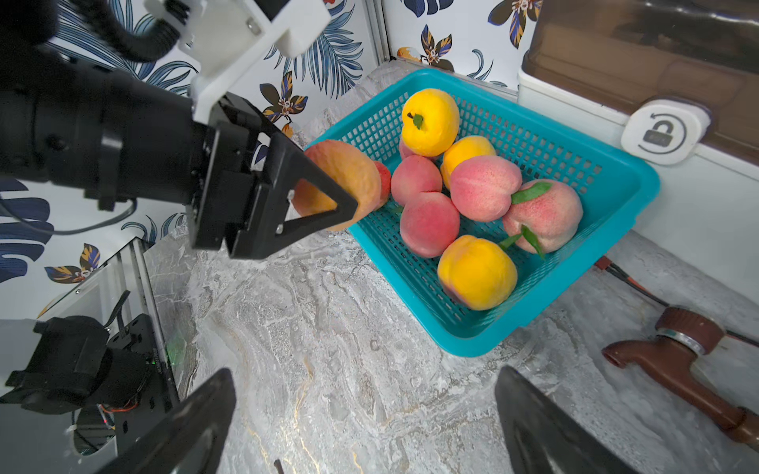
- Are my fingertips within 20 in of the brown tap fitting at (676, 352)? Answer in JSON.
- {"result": true}
